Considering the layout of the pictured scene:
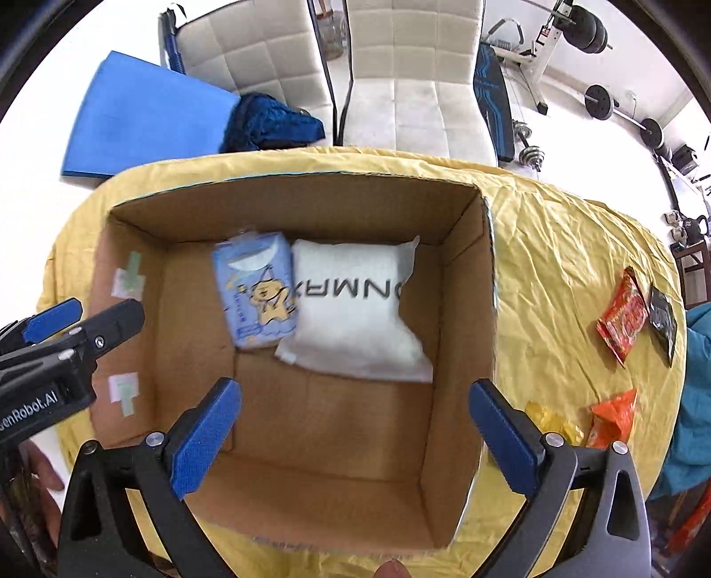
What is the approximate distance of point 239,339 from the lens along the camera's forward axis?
22.0 centimetres

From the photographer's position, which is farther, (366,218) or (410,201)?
(366,218)

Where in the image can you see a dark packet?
(665, 316)

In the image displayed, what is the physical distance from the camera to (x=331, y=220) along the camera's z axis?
8.51 inches

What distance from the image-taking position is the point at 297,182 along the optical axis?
6.49 inches

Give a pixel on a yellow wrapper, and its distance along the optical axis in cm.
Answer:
(556, 420), 19.4 cm

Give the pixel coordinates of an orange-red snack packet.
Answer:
[622, 318]

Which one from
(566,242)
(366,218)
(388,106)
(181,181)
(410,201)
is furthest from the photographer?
(388,106)

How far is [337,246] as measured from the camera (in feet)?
0.697

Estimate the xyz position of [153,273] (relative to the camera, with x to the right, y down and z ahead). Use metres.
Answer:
(-0.237, -0.035, 0.259)

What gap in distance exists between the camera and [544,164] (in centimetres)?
99.7

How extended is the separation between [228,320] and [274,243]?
7.9 centimetres

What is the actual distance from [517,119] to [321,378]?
1635 mm

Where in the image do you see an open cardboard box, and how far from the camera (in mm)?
(467, 267), 181 mm

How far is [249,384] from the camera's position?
25.6 centimetres

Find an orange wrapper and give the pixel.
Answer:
(616, 420)

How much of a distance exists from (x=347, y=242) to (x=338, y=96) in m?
0.712

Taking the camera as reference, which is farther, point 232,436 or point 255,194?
point 232,436

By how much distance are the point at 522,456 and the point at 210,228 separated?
0.950 feet

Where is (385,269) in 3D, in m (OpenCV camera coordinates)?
(0.023, -0.024, 0.193)

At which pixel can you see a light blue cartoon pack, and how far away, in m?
(256, 289), 0.232 m

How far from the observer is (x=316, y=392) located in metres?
0.250

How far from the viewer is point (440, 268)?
24.7 centimetres
